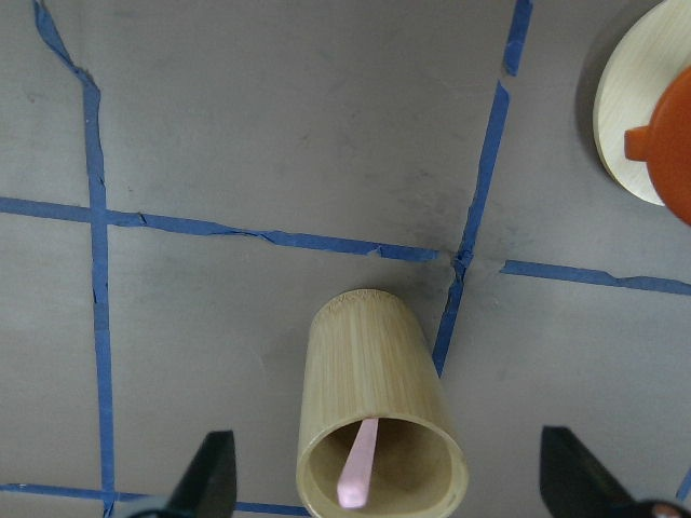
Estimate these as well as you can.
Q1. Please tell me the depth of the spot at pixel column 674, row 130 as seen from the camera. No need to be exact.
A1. 0.18 m.

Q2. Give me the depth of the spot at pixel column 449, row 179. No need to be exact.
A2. 0.31 m.

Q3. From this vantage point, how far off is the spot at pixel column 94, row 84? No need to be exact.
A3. 0.28 m.

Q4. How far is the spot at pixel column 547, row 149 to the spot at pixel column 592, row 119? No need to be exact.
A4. 0.03 m.

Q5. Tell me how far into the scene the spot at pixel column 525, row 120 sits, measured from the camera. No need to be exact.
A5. 0.30 m.

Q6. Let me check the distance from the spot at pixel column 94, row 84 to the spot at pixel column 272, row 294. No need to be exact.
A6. 0.16 m.

